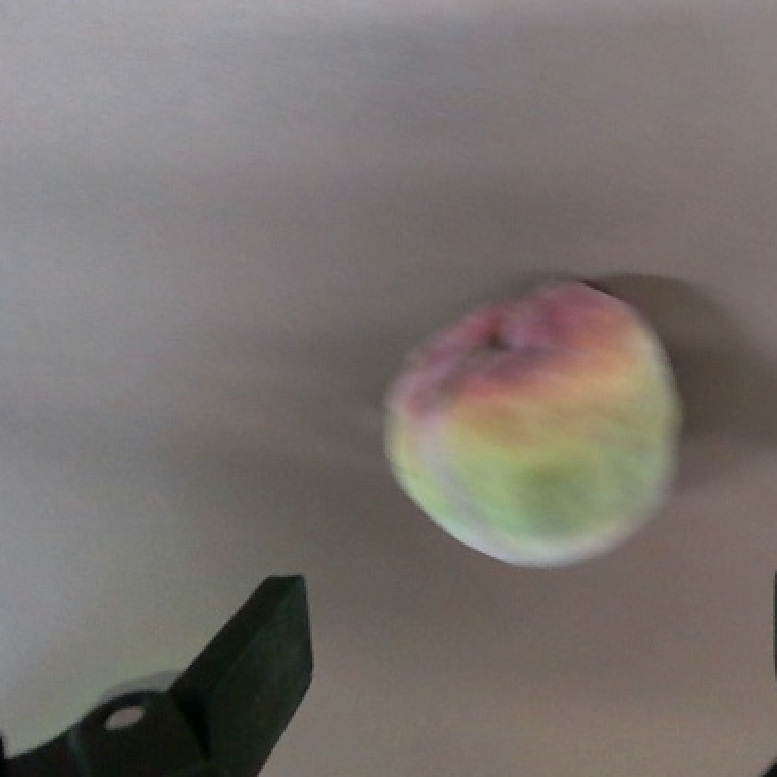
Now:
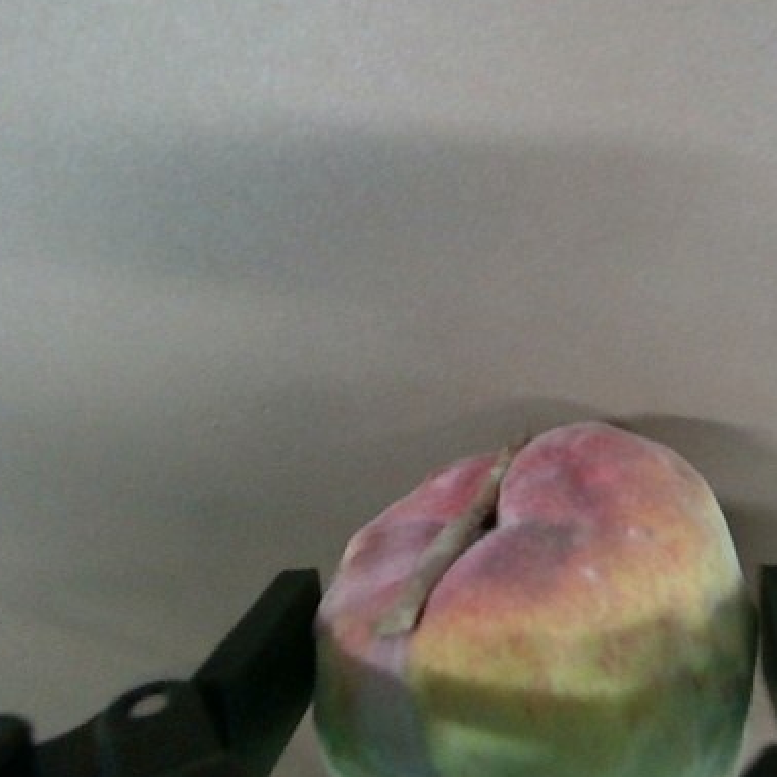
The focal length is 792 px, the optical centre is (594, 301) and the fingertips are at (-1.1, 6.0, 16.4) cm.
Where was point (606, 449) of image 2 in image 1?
[576, 302]
